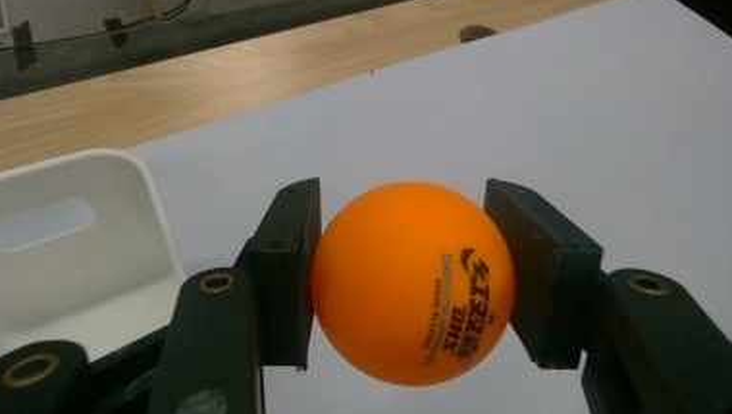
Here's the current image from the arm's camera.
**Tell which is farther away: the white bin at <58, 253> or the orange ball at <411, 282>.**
the white bin

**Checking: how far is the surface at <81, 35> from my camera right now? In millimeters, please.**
around 1308 millimeters

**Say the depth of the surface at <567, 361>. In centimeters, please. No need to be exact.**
around 8 centimeters

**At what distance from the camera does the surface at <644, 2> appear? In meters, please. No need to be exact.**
around 0.47 meters

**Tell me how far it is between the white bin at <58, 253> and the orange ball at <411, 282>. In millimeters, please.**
around 188 millimeters

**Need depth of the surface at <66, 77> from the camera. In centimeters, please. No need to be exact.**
around 121 centimeters

